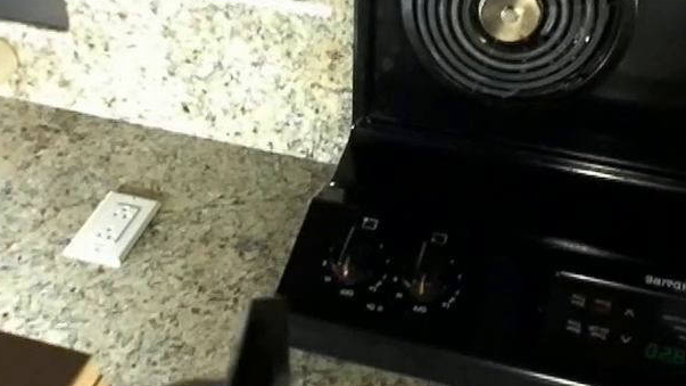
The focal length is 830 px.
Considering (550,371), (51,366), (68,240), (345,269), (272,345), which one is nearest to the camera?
(272,345)

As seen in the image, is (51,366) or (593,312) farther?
(593,312)

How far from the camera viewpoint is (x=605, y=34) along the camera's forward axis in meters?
0.834

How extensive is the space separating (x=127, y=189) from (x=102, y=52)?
0.614 ft

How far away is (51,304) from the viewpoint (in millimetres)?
881

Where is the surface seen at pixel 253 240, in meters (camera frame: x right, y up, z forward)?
(-0.104, -0.056, 0.967)

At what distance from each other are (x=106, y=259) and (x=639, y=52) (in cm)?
60.6

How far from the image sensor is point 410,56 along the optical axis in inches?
35.86

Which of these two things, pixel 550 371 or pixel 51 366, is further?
pixel 550 371

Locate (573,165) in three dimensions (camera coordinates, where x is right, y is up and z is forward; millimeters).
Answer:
(256, 30, 924)

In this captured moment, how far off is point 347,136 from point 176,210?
22.9 centimetres

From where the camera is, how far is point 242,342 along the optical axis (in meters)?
0.135

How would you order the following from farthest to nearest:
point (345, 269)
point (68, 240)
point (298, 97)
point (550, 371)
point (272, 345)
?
point (298, 97)
point (68, 240)
point (345, 269)
point (550, 371)
point (272, 345)

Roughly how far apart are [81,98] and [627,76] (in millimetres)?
697

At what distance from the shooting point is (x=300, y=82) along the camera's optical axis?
3.357ft

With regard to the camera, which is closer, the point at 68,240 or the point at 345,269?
the point at 345,269

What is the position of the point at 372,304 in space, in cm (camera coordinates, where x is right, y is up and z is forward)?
(2.8, -10.7, 79.4)

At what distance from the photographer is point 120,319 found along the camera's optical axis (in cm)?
87.0

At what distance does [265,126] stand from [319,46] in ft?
0.480

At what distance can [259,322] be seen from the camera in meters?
0.143

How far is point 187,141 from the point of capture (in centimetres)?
110.0

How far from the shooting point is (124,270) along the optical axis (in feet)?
3.025

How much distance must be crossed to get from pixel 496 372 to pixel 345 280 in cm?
16.8
